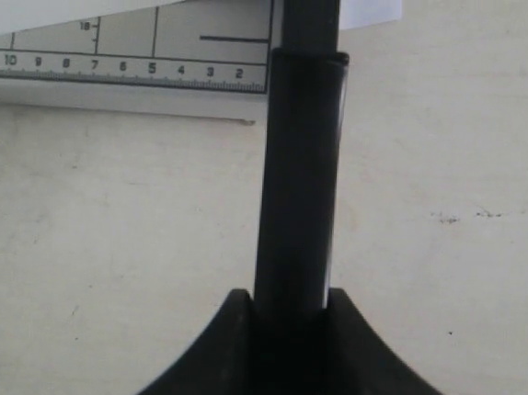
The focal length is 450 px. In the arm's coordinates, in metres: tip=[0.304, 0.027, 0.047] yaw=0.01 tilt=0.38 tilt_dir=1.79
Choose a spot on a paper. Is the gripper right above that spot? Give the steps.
Paper: pixel (17, 16)
Where the gripper would land: (285, 324)
Gap right in the image: about -0.098 m
Gap up in the image: about 0.099 m
Image right, in the arm's axes = (cos(yaw), sin(yaw)) = (cos(0.01), sin(0.01)) = (1.000, 0.010)
Image up, in the arm's axes = (-sin(yaw), cos(yaw)) = (-0.010, 1.000)
Move = gap right * image right + gap up * image up = -0.098 * (1.000, 0.010) + 0.099 * (-0.010, 1.000) = (-0.099, 0.098) m
Goal = tip + move = (0.304, 0.027) + (-0.099, 0.098) = (0.205, 0.125) m
Length of the move = sqrt((-0.099)^2 + 0.098^2) = 0.139 m
Lined up (within 0.02 m)? 0.139 >= 0.02, so no
